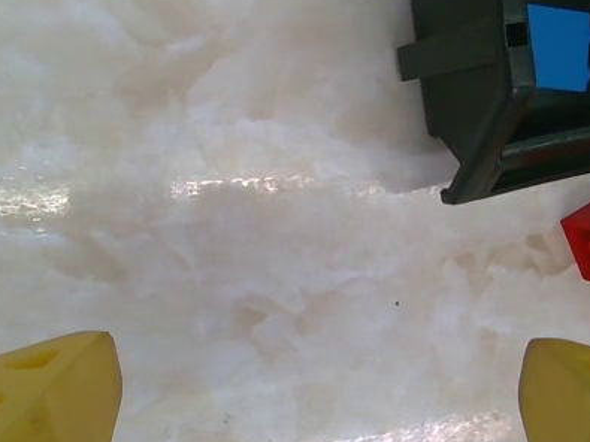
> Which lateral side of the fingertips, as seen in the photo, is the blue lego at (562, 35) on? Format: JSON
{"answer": "right"}
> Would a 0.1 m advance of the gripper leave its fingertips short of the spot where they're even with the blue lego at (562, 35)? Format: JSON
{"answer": true}
